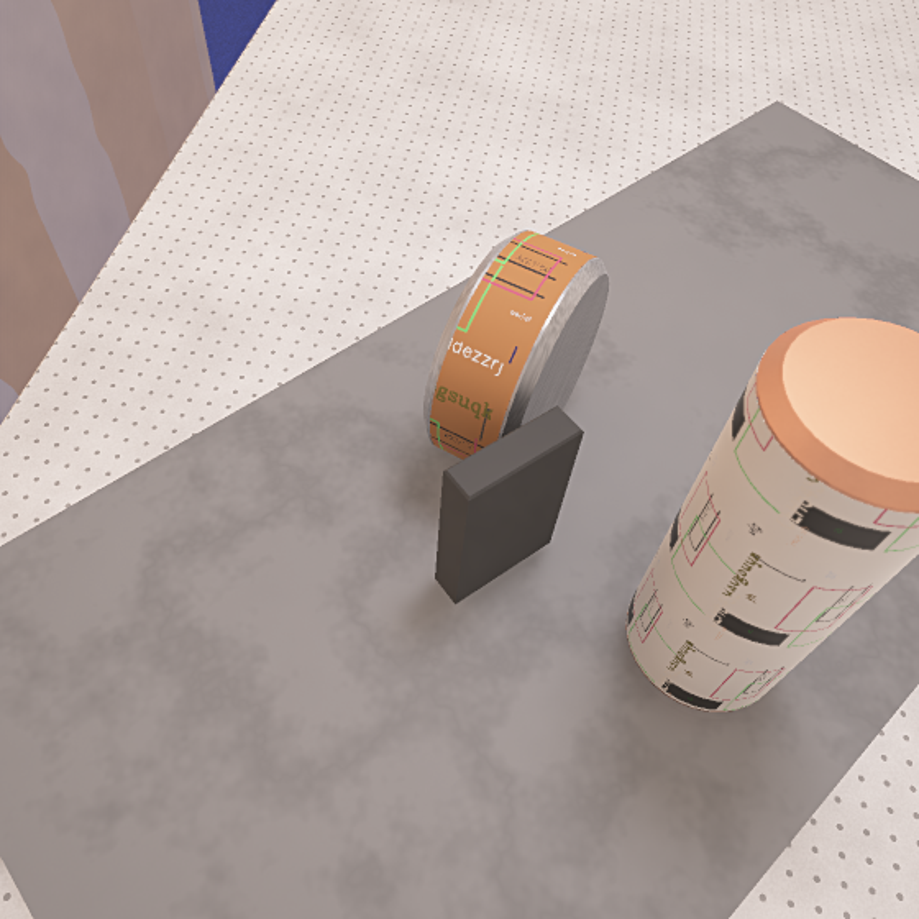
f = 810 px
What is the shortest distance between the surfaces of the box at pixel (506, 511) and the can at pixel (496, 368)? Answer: 0.7 centimeters
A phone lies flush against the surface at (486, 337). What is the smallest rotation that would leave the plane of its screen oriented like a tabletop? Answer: 40°
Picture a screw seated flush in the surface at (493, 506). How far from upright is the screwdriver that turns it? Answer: 90°
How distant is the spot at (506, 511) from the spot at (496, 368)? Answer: 4.5 centimeters
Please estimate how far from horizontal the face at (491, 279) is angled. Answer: 14°
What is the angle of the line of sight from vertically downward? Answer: 35°
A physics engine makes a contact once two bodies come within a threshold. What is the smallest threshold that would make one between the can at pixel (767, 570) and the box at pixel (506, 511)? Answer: 3.5 centimeters
